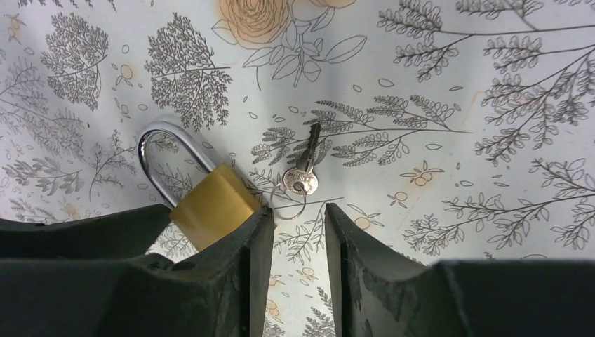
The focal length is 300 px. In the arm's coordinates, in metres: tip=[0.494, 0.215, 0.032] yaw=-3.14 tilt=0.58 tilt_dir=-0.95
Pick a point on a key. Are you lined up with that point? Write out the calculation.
Key: pixel (300, 180)
Going straight down, the gripper lands at: (316, 186)
Offset right in the picture: about -0.009 m
Offset up in the picture: about 0.002 m
Picture right, in the arm's axes = (cos(yaw), sin(yaw)) = (cos(-3.14), sin(-3.14)) = (-1.000, -0.002)
Picture up, in the arm's axes = (-sin(yaw), cos(yaw)) = (0.002, -1.000)
Move = offset right * picture right + offset up * picture up = -0.009 * (-1.000, -0.002) + 0.002 * (0.002, -1.000) = (0.009, -0.002) m
Target = tip + move = (0.494, 0.215) + (0.009, -0.002) = (0.503, 0.213) m
Length of the move = sqrt(0.009^2 + (-0.002)^2) = 0.009 m
Lined up (within 0.02 m)? 0.009 < 0.02, so yes
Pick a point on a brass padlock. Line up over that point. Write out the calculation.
Brass padlock: pixel (219, 203)
Going straight down, the gripper lands at: (316, 186)
Offset right in the picture: about -0.055 m
Offset up in the picture: about -0.014 m
Picture right, in the arm's axes = (cos(yaw), sin(yaw)) = (cos(-3.14), sin(-3.14)) = (-1.000, -0.002)
Picture up, in the arm's axes = (-sin(yaw), cos(yaw)) = (0.002, -1.000)
Move = offset right * picture right + offset up * picture up = -0.055 * (-1.000, -0.002) + (-0.014) * (0.002, -1.000) = (0.055, 0.014) m
Target = tip + move = (0.494, 0.215) + (0.055, 0.014) = (0.549, 0.229) m
Length of the move = sqrt(0.055^2 + 0.014^2) = 0.057 m
Lined up to begin with (within 0.02 m)? 0.057 >= 0.02, so no
